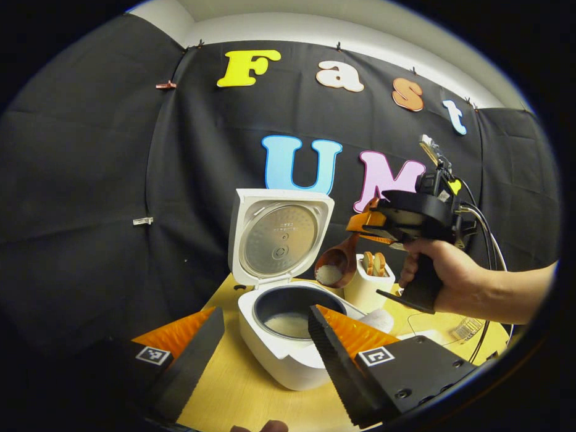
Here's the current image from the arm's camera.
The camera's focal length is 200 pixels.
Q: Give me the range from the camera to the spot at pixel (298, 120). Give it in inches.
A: 30.2 inches
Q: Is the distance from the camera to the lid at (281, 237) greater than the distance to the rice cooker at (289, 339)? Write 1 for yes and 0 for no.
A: 1
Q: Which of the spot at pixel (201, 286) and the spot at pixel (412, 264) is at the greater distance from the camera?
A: the spot at pixel (201, 286)
